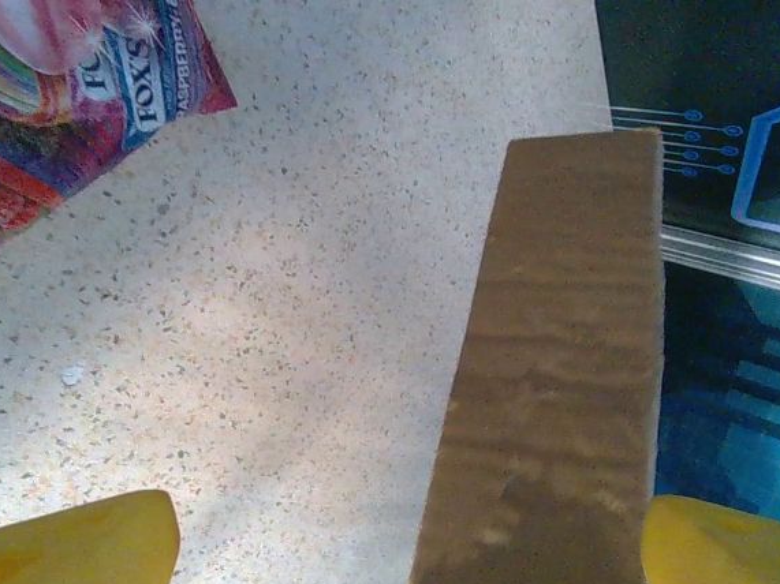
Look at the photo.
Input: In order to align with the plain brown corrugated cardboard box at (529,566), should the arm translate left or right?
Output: Confirmed: right.
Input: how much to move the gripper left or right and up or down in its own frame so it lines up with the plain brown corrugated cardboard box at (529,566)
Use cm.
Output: Move 2.6 centimeters to the right and 2.3 centimeters down.
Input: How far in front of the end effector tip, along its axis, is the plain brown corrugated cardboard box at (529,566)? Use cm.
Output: Looks like 0.9 centimeters.
